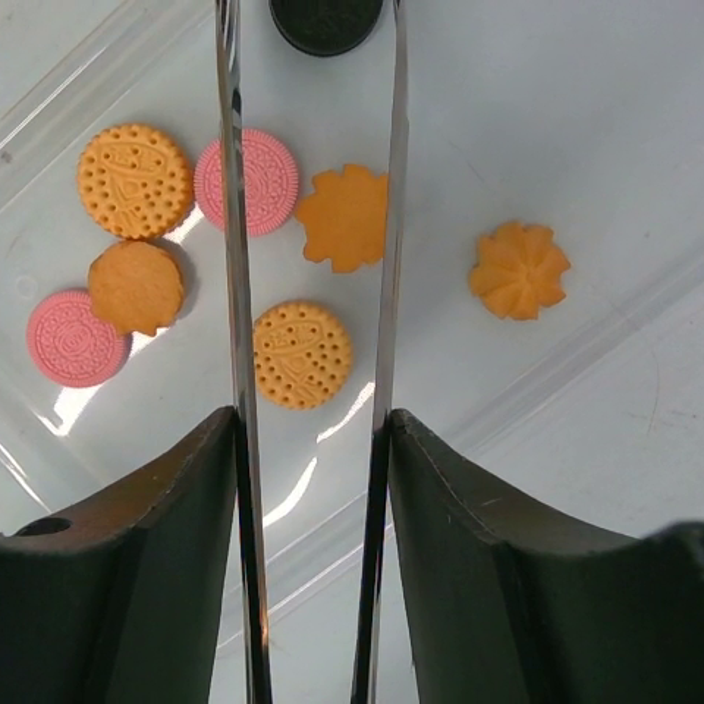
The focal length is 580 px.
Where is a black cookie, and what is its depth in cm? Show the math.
Location: (324, 28)
Opposite edges: (277, 28), (373, 28)
Span in pixels = 373 − 277 = 96 px
True span ≈ 3.9 cm
Distance from the camera = focal length × true span / span in pixels = 580 × 3.9 / 96 = 23.6 cm
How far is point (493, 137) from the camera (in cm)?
24.5
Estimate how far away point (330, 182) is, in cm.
23.5
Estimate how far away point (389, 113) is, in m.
0.244
